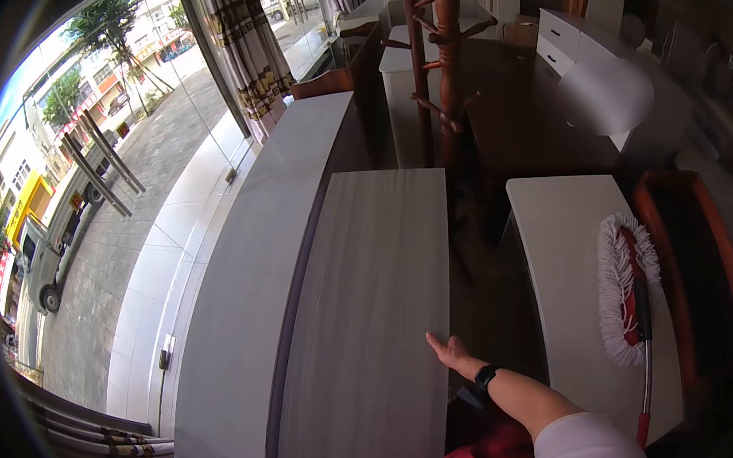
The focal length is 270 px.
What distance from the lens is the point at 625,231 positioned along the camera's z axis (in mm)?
516

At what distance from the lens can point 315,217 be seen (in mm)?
868

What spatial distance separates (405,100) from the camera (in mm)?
1119

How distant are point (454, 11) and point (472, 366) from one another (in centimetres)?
80.0

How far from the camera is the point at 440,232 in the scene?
0.72 m

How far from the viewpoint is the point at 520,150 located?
4.329ft

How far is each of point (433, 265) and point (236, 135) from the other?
2.47 metres

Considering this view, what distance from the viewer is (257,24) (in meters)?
1.50

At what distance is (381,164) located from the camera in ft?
5.26

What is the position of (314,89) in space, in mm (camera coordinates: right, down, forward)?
(-286, -712, 1269)

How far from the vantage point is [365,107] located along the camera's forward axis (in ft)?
4.23

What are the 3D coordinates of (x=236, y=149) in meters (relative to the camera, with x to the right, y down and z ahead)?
(-1.192, -0.695, 2.205)

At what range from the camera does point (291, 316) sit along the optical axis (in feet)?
2.26

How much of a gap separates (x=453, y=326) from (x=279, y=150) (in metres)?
2.05

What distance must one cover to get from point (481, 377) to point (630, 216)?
67.3 centimetres

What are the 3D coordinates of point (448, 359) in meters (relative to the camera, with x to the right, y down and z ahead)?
(0.163, 0.272, 0.503)
